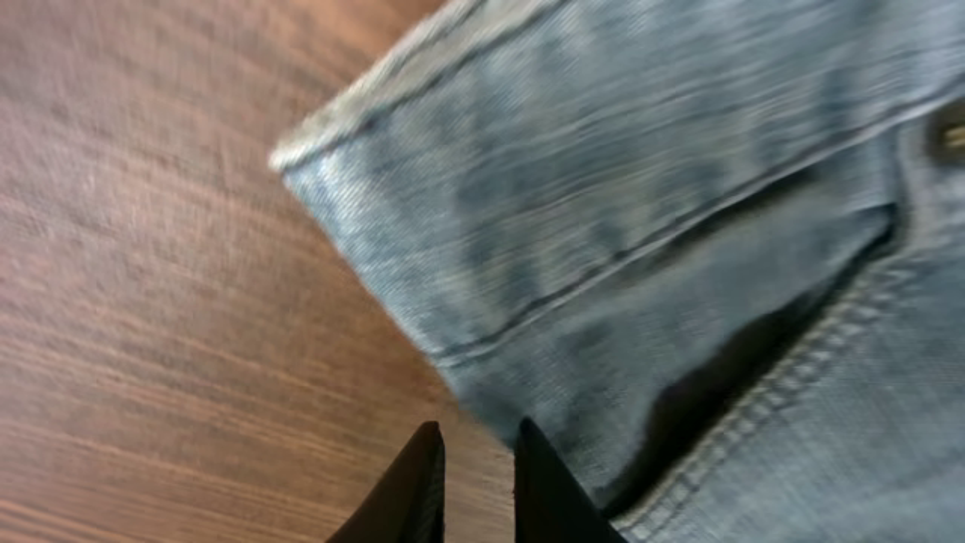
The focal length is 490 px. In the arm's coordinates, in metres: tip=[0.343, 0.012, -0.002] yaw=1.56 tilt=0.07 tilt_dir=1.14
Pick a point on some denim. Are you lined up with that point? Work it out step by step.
Denim: at (611, 180)
Spot straight below the gripper: (477, 411)
Error right in the picture: about 0.021 m
Error up in the picture: about 0.050 m
Picture right, in the arm's axes = (cos(yaw), sin(yaw)) = (cos(1.56), sin(1.56)) = (0.011, 1.000)
Picture up, in the arm's axes = (-sin(yaw), cos(yaw)) = (-1.000, 0.011)
Move = error right * picture right + error up * picture up = 0.021 * (0.011, 1.000) + 0.050 * (-1.000, 0.011) = (-0.050, 0.022) m
Target = tip + move = (0.343, 0.012) + (-0.050, 0.022) = (0.293, 0.034) m
Distance to move = sqrt((-0.050)^2 + 0.022^2) = 0.055 m
Lined up (within 0.02 m)? 0.055 >= 0.02, so no
